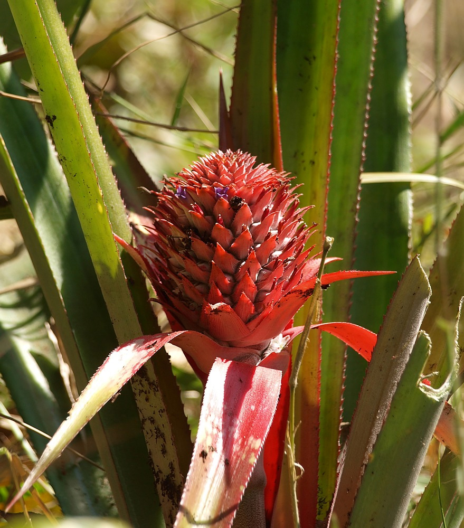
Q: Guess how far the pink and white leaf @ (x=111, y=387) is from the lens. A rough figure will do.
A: 43 cm
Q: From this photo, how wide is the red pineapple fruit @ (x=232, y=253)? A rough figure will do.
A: 10 cm
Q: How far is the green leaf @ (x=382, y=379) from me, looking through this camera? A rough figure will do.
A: 48 cm
